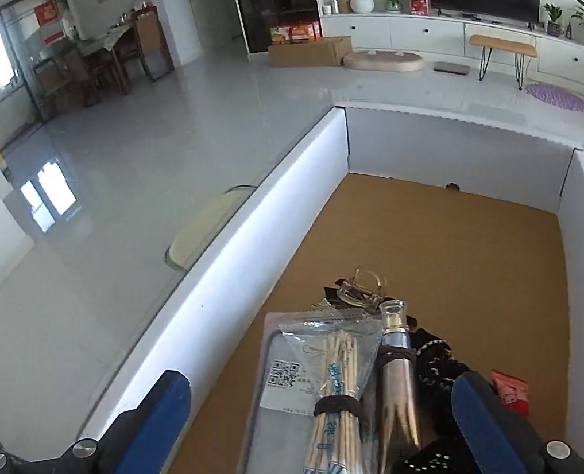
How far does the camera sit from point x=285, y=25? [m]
2.74 meters.
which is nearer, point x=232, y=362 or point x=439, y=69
Point x=232, y=362.
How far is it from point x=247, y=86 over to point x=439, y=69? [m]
1.51 meters.
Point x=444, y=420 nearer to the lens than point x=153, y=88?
Yep.
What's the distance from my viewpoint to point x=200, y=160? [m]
1.94 meters.
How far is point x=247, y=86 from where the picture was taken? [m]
2.72 meters.
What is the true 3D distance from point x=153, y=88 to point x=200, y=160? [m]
2.29 meters.
